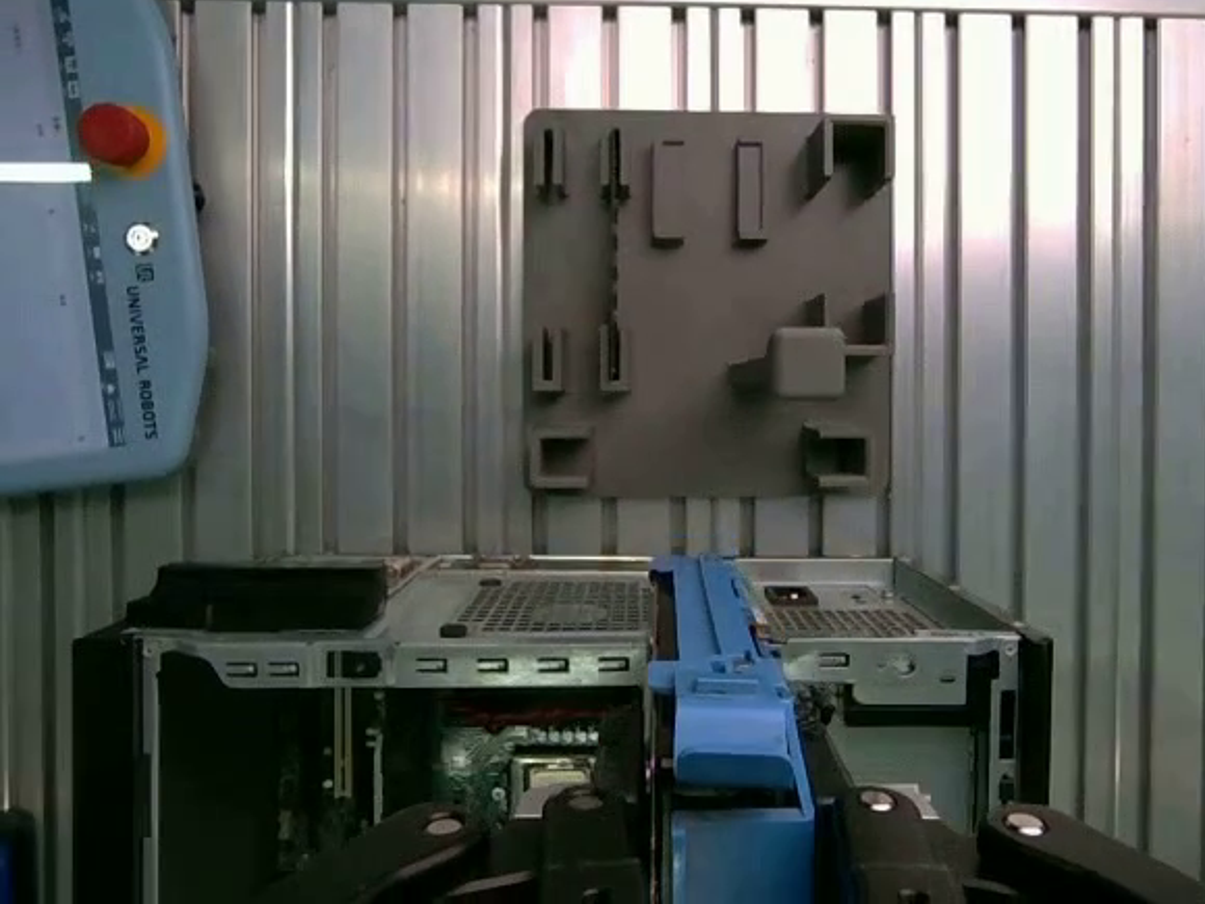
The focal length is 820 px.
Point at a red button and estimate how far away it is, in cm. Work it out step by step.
Pixel: (113, 134)
Edges: (104, 163), (123, 106)
Size in the image = √((123 − 104)² + (163 − 106)²) = 60 px
True size ≈ 3.0 cm
Depth = focal length × true size ÷ size in the image = 820 × 3.0 ÷ 60 = 41.0 cm
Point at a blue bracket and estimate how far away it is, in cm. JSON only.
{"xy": [736, 726], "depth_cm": 13.1}
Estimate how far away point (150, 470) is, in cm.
42.4
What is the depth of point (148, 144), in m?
0.411
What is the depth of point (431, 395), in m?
0.464
